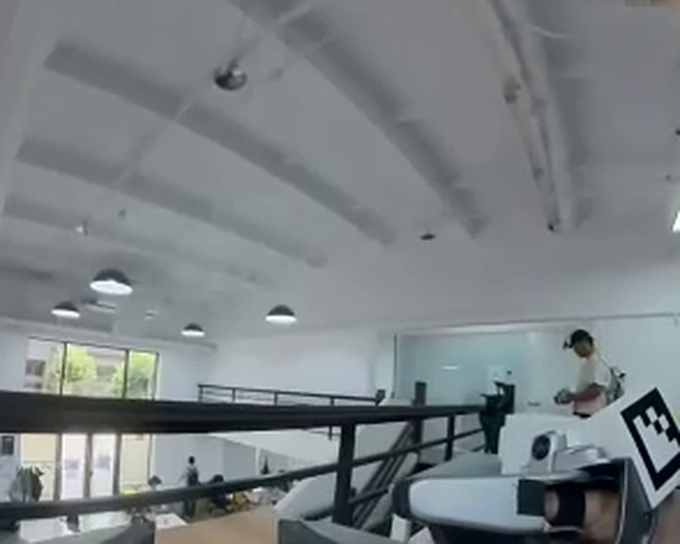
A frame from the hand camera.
**Question:** Estimate the camera's range to pixel [393, 257]. Use m. Digits only.
**Answer:** 6.75

**Question:** Give me the difference in range between pixel [388, 114] and pixel [130, 38], the first being farther. Use m. Digits only.
**Answer:** 1.15

**Question:** distance from camera to pixel [399, 312]? Use m. Digits only.
**Answer:** 6.43

**Question:** Which one is more in the foreground, pixel [100, 379] or pixel [51, 91]?
**Answer:** pixel [51, 91]

**Question:** Guess how far pixel [102, 86] is from the lens. Use m. Digits only.
**Answer:** 2.65

**Question:** In three-dimensional space, how far apart are pixel [100, 379] and pixel [393, 257]? Use m. Digits only.
**Answer:** 6.15

